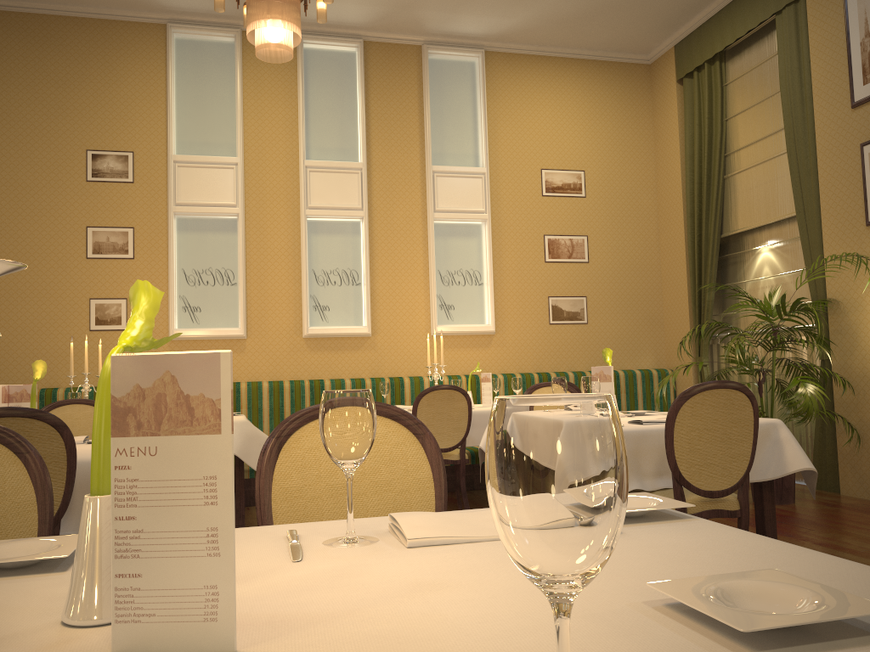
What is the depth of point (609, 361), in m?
3.866
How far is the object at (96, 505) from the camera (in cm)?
85.7
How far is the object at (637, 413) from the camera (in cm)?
420.1
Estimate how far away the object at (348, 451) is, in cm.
114.4
